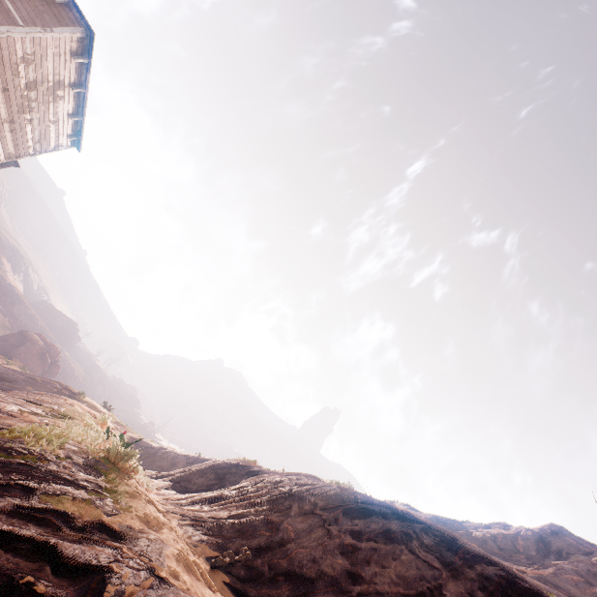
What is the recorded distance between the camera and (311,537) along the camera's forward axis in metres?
4.81

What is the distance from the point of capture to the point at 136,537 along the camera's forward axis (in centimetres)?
272

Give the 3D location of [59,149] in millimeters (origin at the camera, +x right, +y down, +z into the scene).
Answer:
(-13427, -8383, 17182)

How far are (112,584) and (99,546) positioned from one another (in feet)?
1.40

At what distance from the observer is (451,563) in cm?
471

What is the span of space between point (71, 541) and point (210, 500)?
4503 mm

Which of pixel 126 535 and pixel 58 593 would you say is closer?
pixel 58 593

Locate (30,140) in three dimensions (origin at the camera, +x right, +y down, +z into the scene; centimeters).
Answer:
(-1346, -793, 1535)

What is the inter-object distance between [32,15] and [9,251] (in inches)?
3111

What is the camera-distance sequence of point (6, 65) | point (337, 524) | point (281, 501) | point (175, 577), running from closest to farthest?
point (175, 577)
point (337, 524)
point (281, 501)
point (6, 65)

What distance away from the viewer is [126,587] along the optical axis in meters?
2.15

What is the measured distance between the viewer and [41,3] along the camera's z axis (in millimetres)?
10818

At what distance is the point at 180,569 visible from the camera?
260cm

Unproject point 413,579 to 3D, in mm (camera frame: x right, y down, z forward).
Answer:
(1583, 3864, 4319)

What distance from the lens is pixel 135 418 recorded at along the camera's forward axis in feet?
232

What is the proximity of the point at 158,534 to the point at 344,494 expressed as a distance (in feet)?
13.7

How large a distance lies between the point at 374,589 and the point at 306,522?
136 centimetres

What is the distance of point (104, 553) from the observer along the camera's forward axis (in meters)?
2.38

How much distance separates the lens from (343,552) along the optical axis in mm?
4602

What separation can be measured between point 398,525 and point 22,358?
51247mm

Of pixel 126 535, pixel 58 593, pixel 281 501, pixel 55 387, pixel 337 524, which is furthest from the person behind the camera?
pixel 55 387

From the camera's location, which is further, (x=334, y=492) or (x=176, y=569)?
(x=334, y=492)

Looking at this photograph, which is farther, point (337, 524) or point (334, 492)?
point (334, 492)
